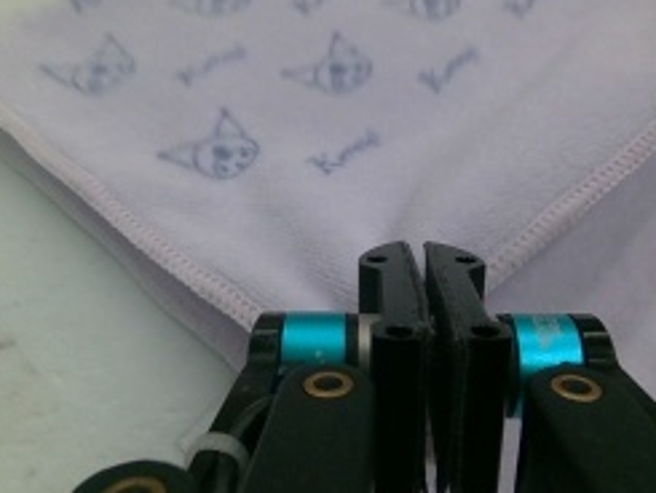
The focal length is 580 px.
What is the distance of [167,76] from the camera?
0.682ft

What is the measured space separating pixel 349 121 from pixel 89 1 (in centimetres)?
11.6

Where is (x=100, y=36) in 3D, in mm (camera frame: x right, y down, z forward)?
(-83, -77, 219)

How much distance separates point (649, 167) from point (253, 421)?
0.160 m

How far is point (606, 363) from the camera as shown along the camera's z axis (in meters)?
0.079

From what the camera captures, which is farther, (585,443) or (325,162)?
(325,162)

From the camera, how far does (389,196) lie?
6.89 inches

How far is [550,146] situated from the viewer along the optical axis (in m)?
0.178

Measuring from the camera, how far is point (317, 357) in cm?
8.6

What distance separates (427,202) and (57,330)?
10.7 cm

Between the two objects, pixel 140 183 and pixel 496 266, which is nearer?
pixel 496 266

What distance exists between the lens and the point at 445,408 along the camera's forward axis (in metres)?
0.085

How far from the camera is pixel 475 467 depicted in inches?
3.16

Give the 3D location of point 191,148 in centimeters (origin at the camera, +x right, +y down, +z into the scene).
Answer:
(-4.4, -3.1, 19.0)

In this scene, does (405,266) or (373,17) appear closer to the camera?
(405,266)

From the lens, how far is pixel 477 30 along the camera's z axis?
8.70 inches

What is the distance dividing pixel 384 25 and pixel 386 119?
4.9 cm

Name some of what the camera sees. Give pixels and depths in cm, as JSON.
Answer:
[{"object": "towel", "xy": [328, 146], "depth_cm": 18.9}]
